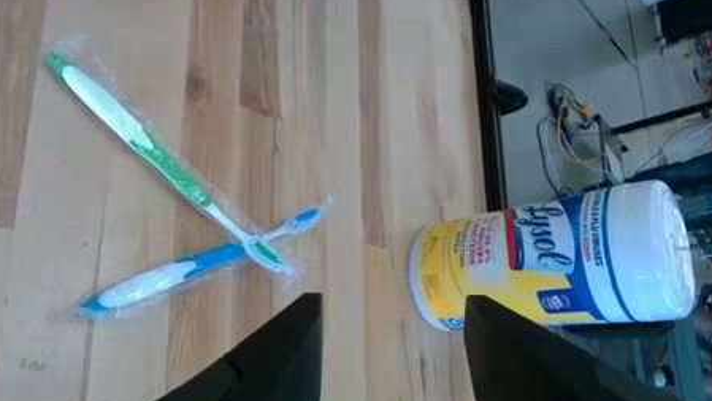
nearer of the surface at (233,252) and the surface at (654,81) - The surface at (233,252).
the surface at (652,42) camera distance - 212 inches.
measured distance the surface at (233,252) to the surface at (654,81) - 230 inches.
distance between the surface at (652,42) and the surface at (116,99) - 243 inches.
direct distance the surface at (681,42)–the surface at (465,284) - 231 inches.
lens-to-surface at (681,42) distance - 203 inches.
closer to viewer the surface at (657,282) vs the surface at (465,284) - The surface at (657,282).
